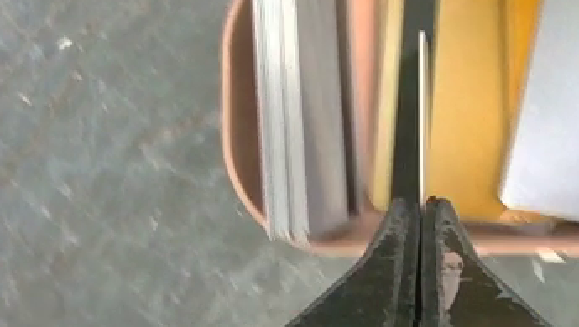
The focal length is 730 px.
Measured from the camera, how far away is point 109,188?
30.0cm

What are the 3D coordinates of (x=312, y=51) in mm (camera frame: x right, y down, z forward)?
(8, -35, 227)

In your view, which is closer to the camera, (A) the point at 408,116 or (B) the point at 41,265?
(A) the point at 408,116

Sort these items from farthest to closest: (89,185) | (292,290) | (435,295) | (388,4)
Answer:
1. (89,185)
2. (292,290)
3. (388,4)
4. (435,295)

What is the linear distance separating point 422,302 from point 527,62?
0.518 feet

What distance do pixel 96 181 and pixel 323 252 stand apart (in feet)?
0.37

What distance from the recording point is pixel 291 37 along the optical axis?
0.713 feet

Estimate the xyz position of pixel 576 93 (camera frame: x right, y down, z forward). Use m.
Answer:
(0.095, -0.023, 0.227)

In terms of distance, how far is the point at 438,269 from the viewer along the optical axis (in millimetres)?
103

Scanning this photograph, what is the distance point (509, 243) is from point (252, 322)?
10.8 centimetres

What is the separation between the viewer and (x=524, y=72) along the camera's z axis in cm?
23.2

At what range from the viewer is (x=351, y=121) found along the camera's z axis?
256 mm

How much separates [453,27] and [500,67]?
0.070 feet

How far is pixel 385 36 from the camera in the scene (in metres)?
0.25

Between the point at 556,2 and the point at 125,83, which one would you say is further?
the point at 125,83

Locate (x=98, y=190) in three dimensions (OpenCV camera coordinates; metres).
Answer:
(-0.072, 0.010, 0.302)

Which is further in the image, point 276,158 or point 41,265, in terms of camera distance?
point 41,265

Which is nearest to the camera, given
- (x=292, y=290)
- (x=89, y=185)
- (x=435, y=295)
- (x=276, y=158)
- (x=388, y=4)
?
(x=435, y=295)

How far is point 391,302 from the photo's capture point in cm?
9.1

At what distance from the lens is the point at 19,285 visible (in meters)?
0.31

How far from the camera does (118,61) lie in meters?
0.30

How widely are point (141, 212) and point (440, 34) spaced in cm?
13.5

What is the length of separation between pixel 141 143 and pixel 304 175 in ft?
0.32
